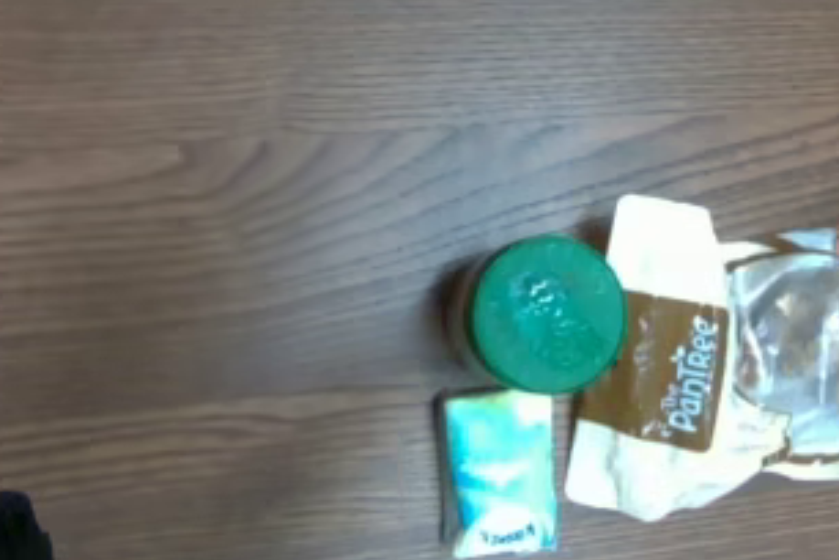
> How wide is the ribbed green lid, for grasping purposes? A rough figure will do.
About 64 mm
> If I'm looking through this camera, how far away is the ribbed green lid? A rough figure will do.
About 370 mm
